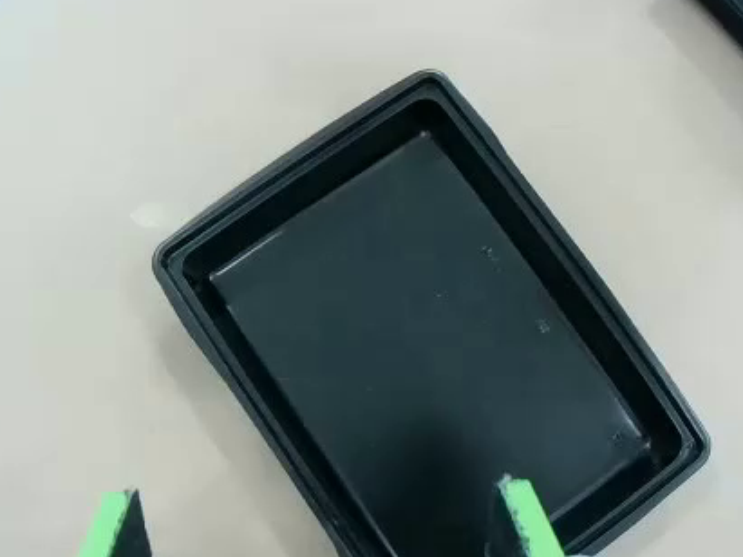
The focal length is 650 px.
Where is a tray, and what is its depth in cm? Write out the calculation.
Position in the image: (413, 333)
Edge pixels: (282, 462), (581, 256)
Apparent size = sqrt((581 - 282)^2 + (462 - 256)^2) = 363 px
Real size ≈ 13.4 cm
Distance from the camera = focal length * real size / apparent size = 650 * 13.4 / 363 = 24.0 cm
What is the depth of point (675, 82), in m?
0.27
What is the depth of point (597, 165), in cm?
26.6
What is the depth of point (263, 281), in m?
0.27
